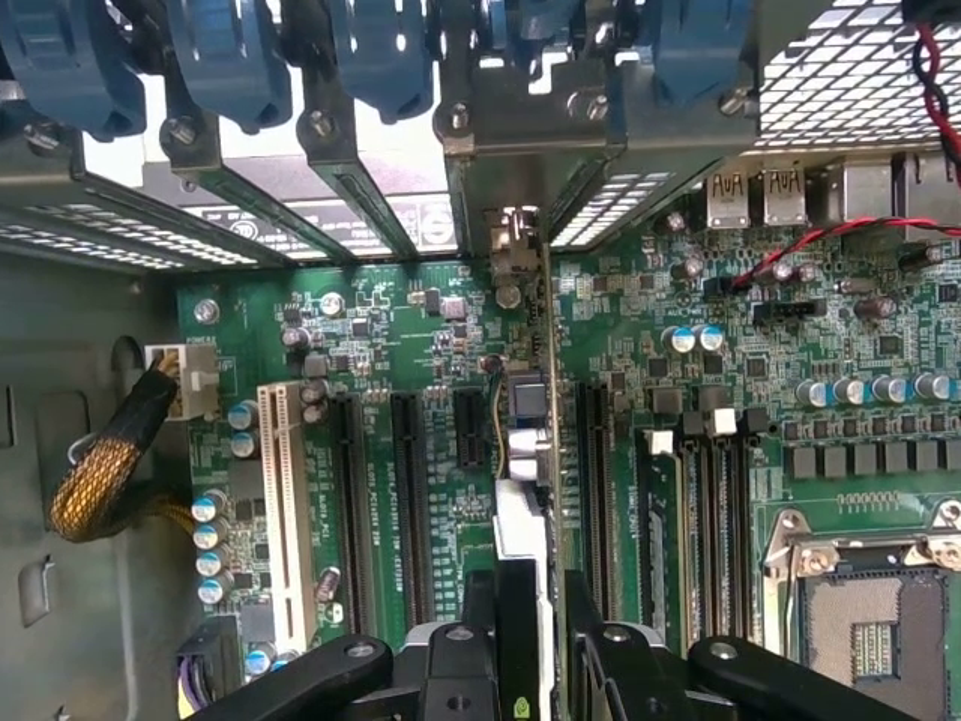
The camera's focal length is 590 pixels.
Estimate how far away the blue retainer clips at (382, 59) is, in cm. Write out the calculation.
True span ≈ 1.2 cm
Endpoints: (339, 65), (431, 53)
Span in the image = √((431 − 339)² + (65 − 53)²) = 93 px
Depth = focal length × true span ÷ span in the image = 590 × 1.2 ÷ 93 = 7.6 cm
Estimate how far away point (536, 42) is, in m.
0.08
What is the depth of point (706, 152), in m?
0.09
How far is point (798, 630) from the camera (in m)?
0.20
